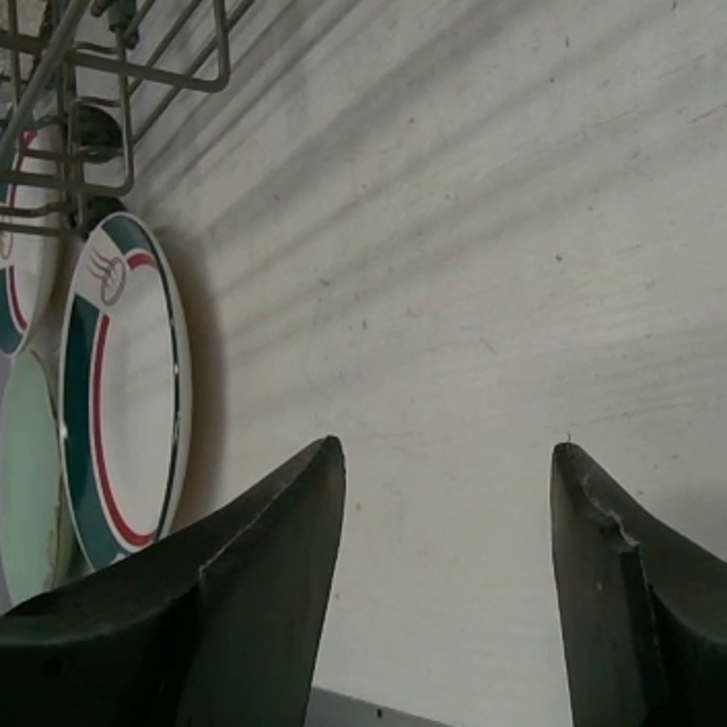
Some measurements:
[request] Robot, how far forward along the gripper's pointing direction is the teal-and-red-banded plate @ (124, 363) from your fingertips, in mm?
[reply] 221
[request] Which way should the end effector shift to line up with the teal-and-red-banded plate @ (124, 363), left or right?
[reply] left
